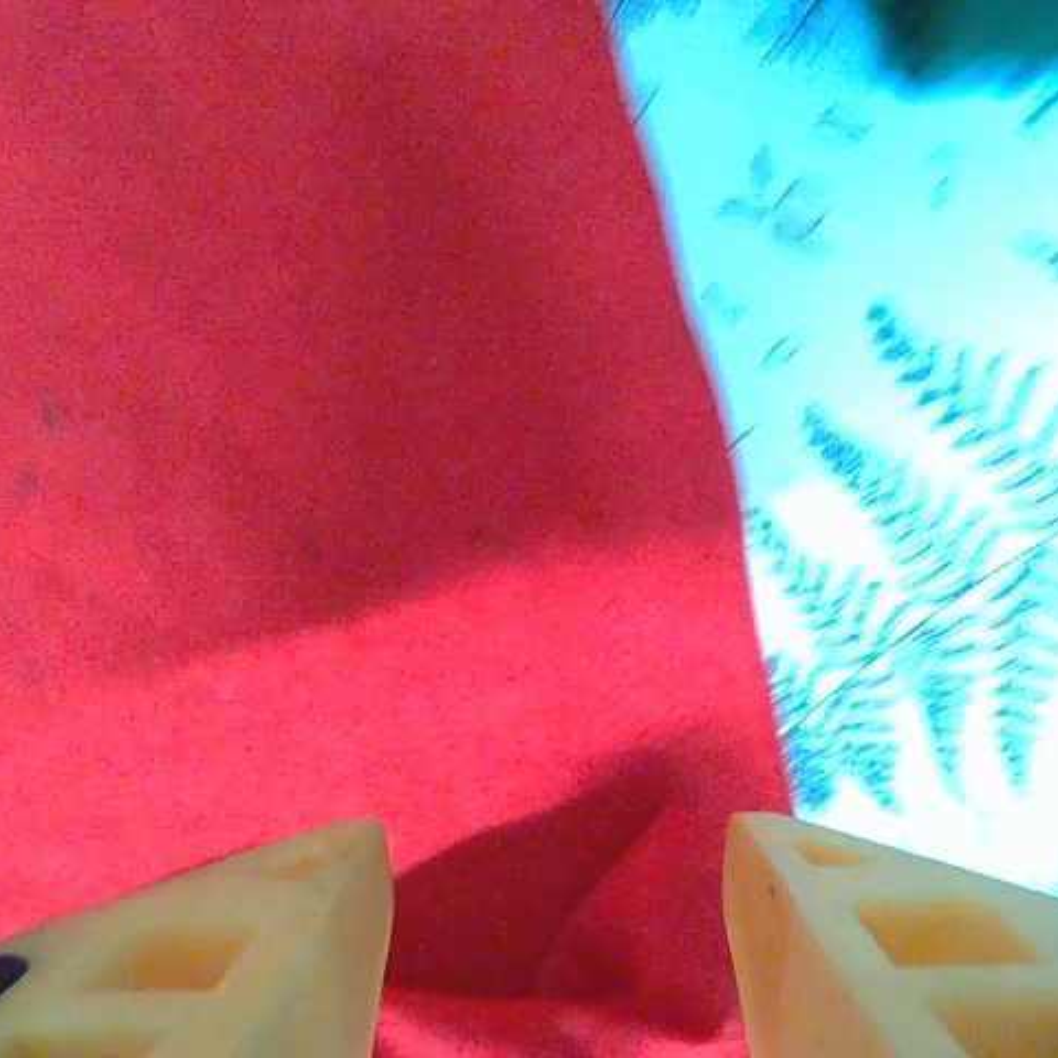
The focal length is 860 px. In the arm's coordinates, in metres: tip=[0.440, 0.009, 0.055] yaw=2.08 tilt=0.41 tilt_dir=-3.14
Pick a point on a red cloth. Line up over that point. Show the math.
Red cloth: at (285, 474)
Where the gripper would land: (503, 742)
Offset right in the image ≈ -0.029 m
Offset up in the image ≈ 0.042 m
Image right, in the arm's axes = (cos(yaw), sin(yaw)) = (cos(2.08), sin(2.08)) = (-0.487, 0.873)
Image up, in the arm's axes = (-sin(yaw), cos(yaw)) = (-0.873, -0.487)
Move = offset right · image right + offset up · image up = -0.029 · (-0.487, 0.873) + 0.042 · (-0.873, -0.487) = (-0.023, -0.046) m
Target = tip + move = (0.440, 0.009) + (-0.023, -0.046) = (0.417, -0.037) m
Distance to move = √((-0.023)² + (-0.046)²) = 0.051 m
Lined up before the move (within 0.02 m)? 0.051 ≥ 0.02, so no
